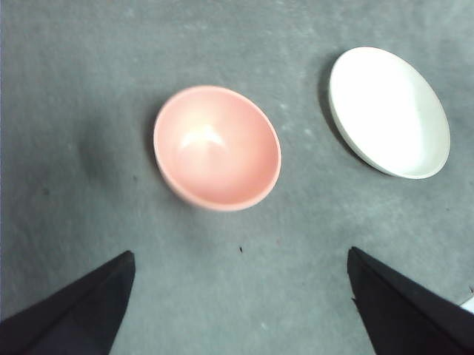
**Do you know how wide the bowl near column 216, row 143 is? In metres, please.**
Edge to edge, the bowl near column 216, row 143 spans 0.119 m.

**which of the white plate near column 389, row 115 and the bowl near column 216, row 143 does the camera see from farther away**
Of the white plate near column 389, row 115 and the bowl near column 216, row 143, the one sitting further away is the white plate.

